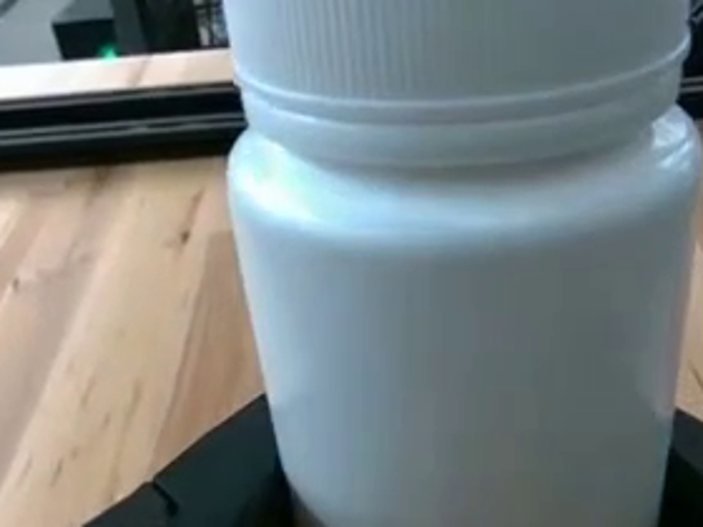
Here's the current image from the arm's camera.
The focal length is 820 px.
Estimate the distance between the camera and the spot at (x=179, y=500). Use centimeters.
7.2
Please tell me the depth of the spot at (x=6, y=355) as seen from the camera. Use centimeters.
38.9
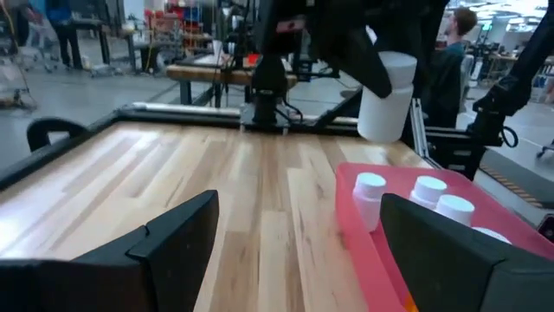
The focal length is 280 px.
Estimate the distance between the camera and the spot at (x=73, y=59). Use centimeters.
454.7
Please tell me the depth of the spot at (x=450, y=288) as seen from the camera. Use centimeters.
7.1
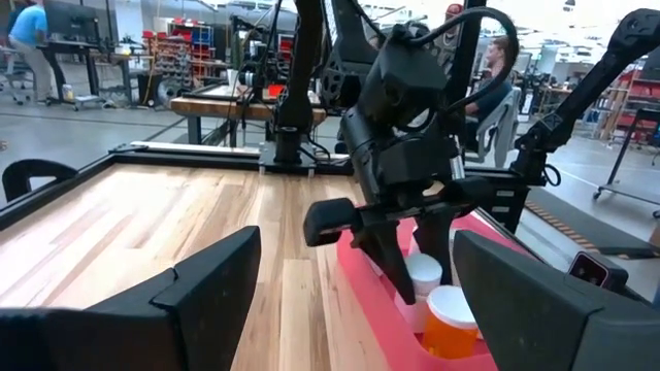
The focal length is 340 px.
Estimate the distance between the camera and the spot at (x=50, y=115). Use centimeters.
439.1
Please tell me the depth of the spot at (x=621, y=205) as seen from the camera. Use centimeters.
353.7
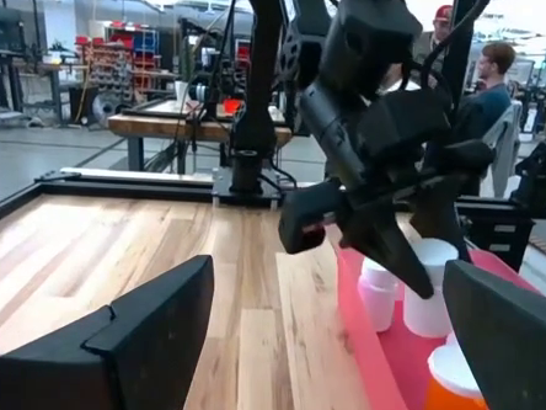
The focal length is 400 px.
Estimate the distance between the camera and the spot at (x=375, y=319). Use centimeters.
40.2
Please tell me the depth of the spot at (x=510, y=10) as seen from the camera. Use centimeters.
380.5
